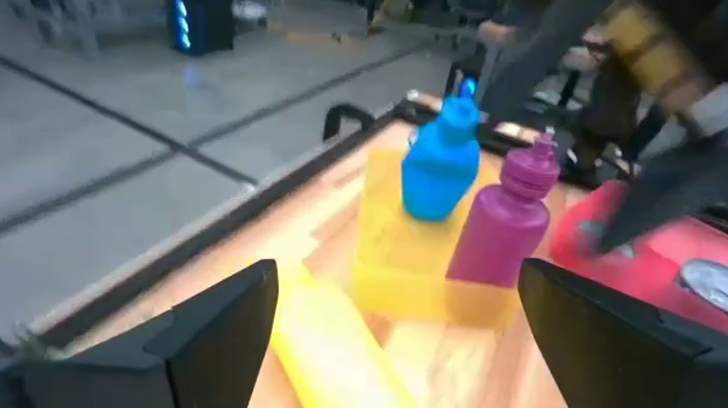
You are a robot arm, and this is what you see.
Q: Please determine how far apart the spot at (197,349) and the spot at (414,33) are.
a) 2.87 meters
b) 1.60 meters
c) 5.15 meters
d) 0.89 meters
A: c
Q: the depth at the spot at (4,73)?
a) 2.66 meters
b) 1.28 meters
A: a
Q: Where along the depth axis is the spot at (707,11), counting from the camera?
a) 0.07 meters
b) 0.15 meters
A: b
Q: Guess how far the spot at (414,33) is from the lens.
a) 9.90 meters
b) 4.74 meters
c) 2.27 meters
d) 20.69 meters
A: b
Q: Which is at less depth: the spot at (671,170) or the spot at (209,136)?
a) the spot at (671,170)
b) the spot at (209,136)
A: a
